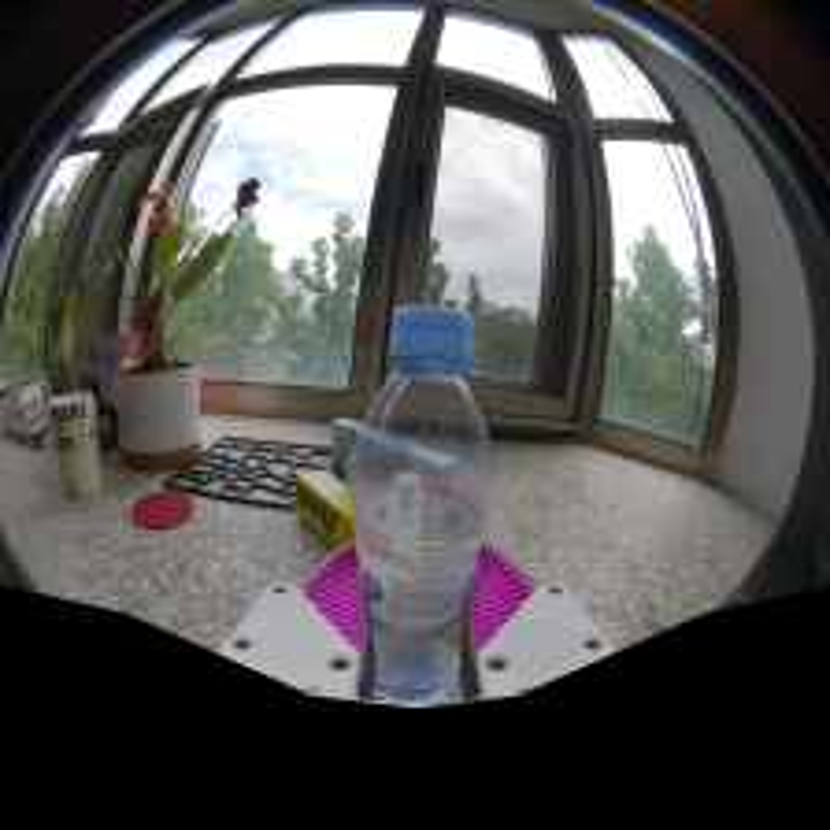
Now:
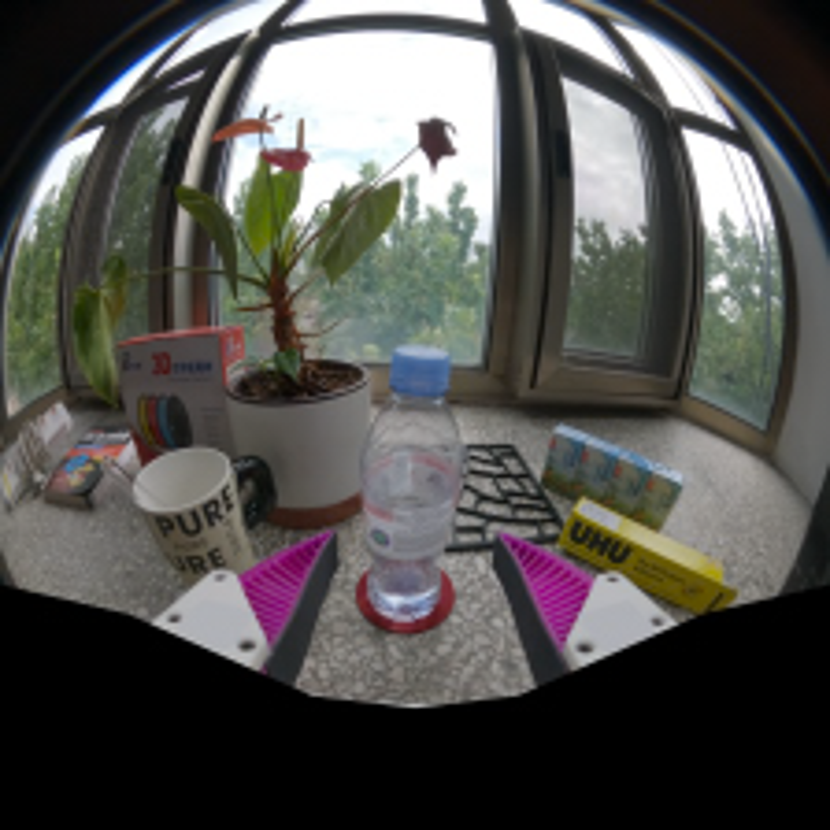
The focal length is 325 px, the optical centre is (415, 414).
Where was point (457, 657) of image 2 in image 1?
[157, 548]
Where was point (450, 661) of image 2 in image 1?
[152, 548]
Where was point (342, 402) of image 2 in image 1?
[160, 376]
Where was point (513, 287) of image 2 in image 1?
[373, 313]
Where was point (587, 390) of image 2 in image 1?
hidden
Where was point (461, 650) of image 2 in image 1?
[162, 546]
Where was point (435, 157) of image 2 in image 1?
[240, 208]
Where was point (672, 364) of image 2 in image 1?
[567, 385]
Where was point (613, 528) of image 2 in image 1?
[322, 490]
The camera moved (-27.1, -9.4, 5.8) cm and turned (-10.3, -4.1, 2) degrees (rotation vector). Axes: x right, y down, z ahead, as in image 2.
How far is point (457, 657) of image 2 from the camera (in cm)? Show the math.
Match in image 1: (157, 548)
Lens distortion: too large to triangulate
Depth: about 20.2 cm
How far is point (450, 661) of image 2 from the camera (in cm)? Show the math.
Match in image 1: (152, 548)
Lens distortion: too large to triangulate
Depth: about 19.9 cm
